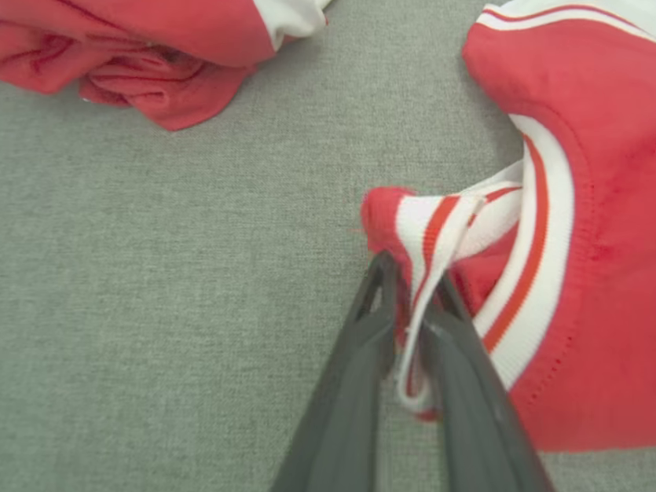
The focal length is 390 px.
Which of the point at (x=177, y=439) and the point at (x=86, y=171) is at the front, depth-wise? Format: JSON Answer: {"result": "point at (x=177, y=439)"}
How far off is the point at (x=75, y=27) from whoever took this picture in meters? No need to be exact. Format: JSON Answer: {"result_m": 0.14}
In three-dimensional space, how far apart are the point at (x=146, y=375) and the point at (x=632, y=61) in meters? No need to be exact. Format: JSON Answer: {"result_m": 0.23}
